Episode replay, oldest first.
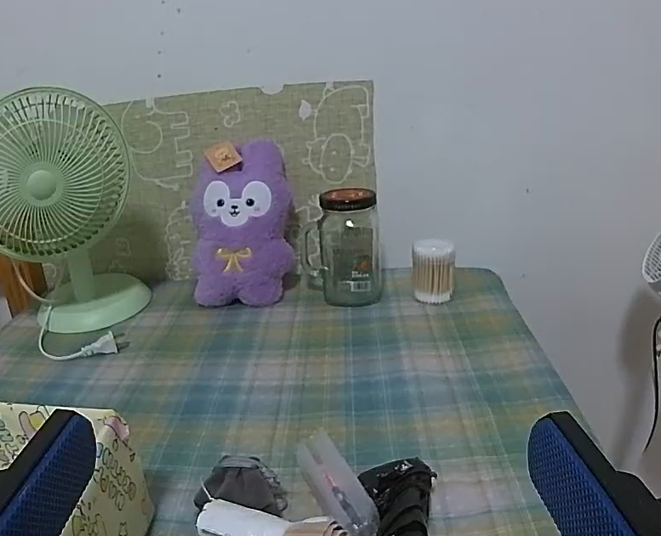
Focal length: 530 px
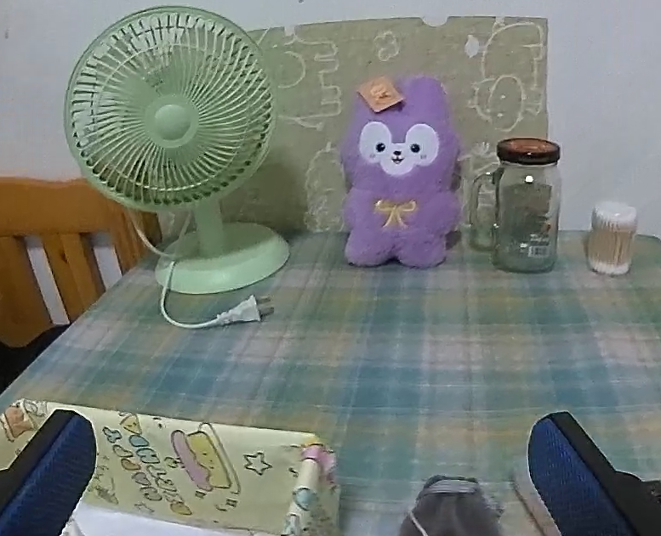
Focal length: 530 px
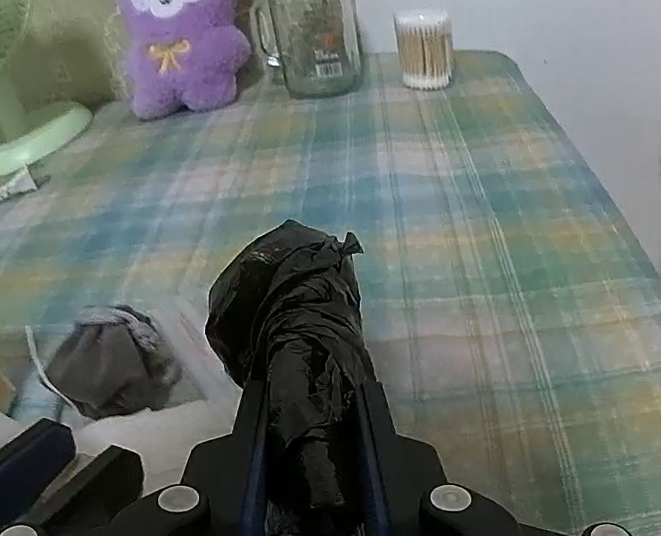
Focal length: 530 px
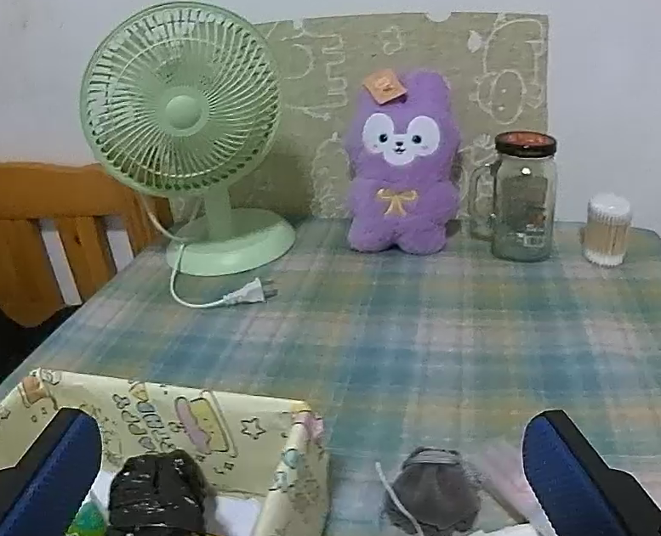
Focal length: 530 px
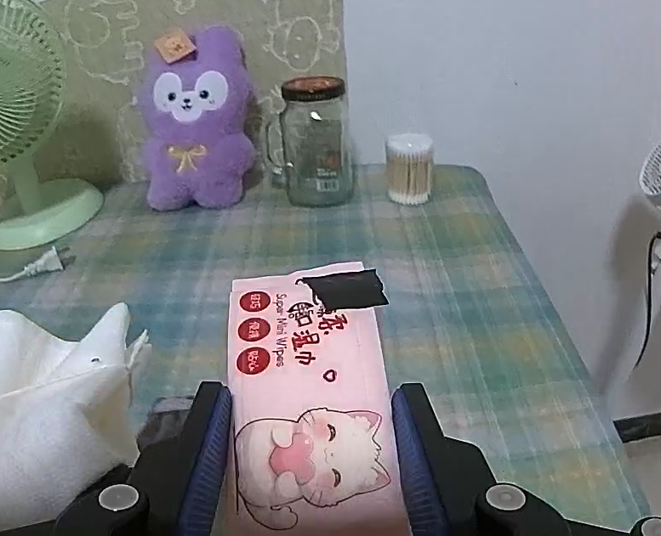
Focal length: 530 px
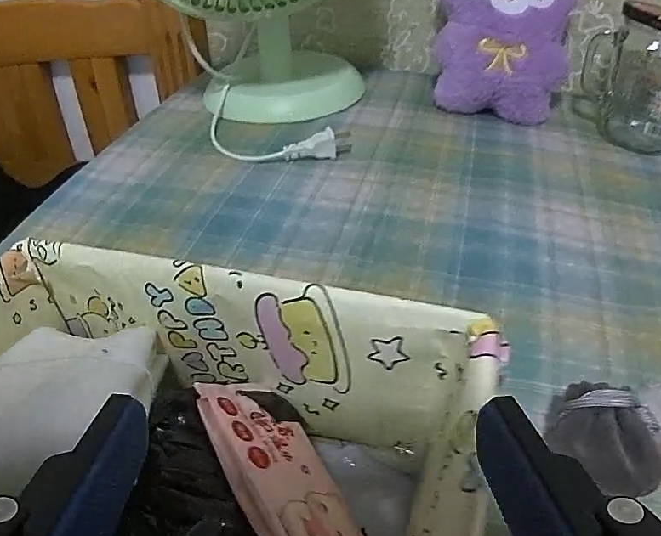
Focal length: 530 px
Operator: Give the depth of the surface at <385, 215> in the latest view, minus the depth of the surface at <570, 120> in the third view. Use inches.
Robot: -9.9
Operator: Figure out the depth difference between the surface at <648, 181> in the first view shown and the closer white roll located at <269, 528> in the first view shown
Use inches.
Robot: 17.5
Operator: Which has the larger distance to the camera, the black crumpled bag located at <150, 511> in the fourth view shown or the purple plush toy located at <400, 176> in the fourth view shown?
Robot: purple plush toy
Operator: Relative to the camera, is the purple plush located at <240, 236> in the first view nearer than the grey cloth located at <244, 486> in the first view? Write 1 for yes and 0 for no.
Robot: 0
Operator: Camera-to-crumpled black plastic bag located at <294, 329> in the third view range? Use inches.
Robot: 4.6
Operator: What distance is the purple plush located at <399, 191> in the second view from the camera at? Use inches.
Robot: 22.7
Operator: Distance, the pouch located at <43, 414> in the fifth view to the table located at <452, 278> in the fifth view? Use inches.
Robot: 16.1
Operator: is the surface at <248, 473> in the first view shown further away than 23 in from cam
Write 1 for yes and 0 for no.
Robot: 0
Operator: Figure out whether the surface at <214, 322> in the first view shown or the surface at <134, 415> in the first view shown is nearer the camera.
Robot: surface at <134, 415> in the first view shown
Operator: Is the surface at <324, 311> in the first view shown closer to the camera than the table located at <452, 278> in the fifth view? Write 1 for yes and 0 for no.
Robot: 0
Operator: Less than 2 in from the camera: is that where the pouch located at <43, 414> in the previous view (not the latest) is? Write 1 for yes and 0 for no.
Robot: 0
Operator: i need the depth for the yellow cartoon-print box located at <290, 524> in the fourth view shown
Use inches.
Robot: 8.9
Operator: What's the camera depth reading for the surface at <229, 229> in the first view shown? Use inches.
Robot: 26.3
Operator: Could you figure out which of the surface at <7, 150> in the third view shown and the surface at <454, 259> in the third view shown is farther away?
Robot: surface at <7, 150> in the third view shown
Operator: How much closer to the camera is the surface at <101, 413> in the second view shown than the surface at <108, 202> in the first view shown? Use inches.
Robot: 13.0
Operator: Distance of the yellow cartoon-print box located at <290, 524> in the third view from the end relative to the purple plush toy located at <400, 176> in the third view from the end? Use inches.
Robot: 17.6
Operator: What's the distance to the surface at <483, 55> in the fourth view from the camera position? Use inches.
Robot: 23.8
